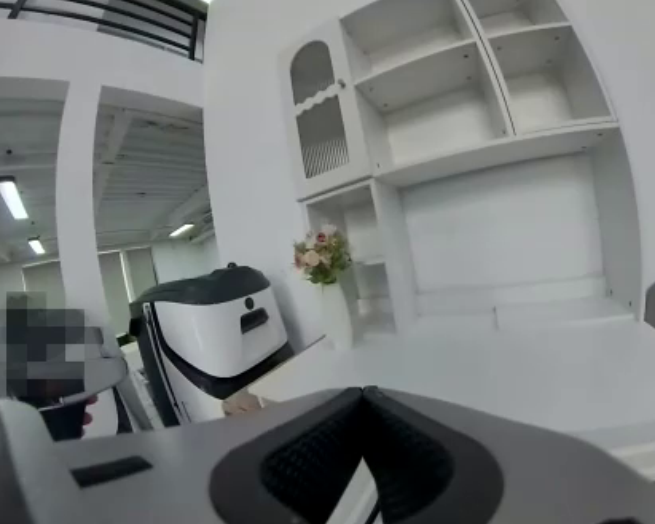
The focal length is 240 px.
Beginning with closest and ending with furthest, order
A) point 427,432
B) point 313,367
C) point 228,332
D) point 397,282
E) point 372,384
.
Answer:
point 427,432 → point 372,384 → point 313,367 → point 397,282 → point 228,332

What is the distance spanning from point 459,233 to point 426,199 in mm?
177

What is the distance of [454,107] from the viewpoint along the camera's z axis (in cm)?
72.0

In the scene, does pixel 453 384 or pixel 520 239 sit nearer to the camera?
pixel 453 384

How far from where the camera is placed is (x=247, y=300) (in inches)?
39.73

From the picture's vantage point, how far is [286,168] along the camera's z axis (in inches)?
47.78

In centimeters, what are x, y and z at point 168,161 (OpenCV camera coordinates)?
(-210.9, -131.2, 284.3)

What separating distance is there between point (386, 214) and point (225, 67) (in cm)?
176.6

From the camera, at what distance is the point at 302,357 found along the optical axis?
722 millimetres

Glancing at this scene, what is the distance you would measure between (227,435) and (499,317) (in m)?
0.790

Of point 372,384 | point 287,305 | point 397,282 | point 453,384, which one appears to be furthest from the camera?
point 287,305

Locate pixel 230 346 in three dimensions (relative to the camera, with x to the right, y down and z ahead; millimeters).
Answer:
(-380, 320, 884)

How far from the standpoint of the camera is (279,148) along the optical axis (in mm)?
1227

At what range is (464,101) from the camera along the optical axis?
27.39 inches

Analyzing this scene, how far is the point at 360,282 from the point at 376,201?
0.439 metres

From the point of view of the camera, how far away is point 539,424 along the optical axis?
224 mm

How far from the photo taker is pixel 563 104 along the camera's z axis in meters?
0.497

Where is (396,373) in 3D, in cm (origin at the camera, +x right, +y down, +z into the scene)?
(15.3, 25.7, 50.4)

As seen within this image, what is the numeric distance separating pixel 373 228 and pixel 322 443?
3.089 feet

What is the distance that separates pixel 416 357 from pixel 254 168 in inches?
51.49

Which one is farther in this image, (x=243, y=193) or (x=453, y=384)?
(x=243, y=193)

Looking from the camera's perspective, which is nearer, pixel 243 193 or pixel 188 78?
pixel 243 193

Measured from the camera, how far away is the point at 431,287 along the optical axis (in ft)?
2.834
